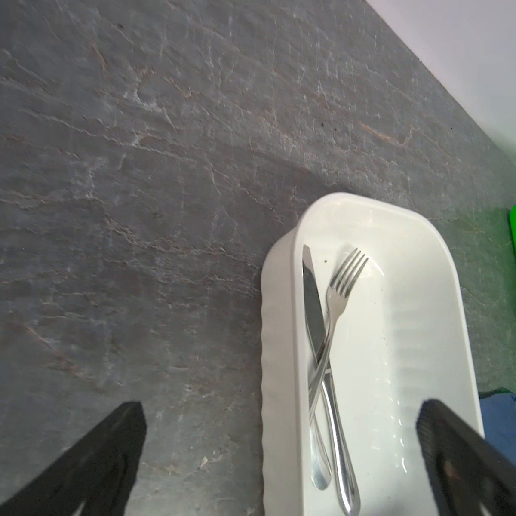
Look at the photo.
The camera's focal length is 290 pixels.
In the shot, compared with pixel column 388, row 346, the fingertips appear lower.
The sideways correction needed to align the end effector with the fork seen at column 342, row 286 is 6.3 centimetres right.
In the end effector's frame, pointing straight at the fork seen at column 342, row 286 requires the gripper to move down.
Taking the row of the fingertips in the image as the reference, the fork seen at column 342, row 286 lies above it.
